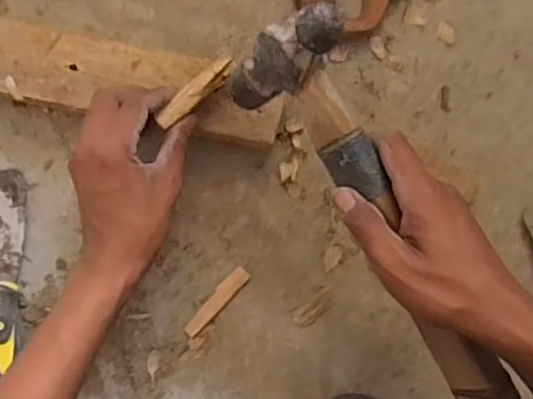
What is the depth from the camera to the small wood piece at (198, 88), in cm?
46.0
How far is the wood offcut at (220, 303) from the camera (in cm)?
53.4
